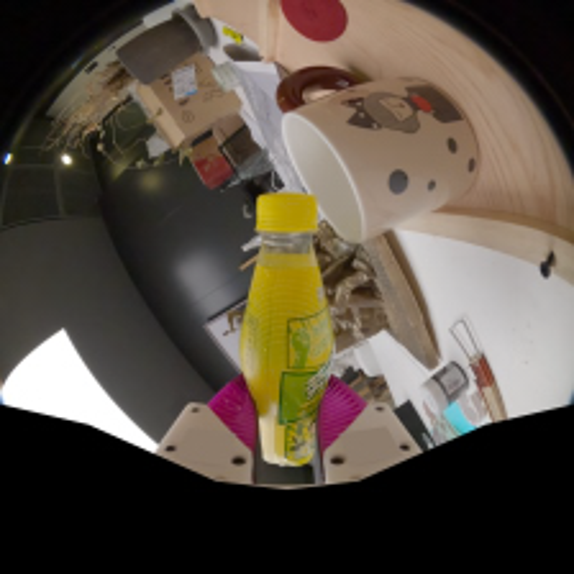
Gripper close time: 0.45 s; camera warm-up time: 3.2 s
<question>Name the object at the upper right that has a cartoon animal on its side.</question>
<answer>It is a light-coloured mug with dark spots.</answer>
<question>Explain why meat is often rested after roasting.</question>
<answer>Resting lets the juices settle back through the meat so that fewer run out when it is carved.</answer>
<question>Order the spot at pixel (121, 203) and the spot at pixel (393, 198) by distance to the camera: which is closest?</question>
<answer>The spot at pixel (393, 198)</answer>
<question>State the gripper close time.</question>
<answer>The gripper close time is 0.45 s.</answer>
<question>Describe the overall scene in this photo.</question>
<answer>A gripper with magenta pads holds a yellow drink bottle in front of a cluttered room, seen through a wide fisheye lens. A mug with a cartoon animal and dark spots lies tilted near a pale wooden surface. Cardboard boxes and other clutter fill the background.</answer>
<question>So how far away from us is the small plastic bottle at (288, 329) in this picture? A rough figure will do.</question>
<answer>4 inches</answer>
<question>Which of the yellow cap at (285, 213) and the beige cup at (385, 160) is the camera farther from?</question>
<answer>The yellow cap</answer>
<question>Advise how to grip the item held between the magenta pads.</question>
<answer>Hold it gently around the body, keeping it upright.</answer>
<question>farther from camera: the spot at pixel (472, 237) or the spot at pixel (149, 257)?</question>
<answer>The spot at pixel (149, 257)</answer>
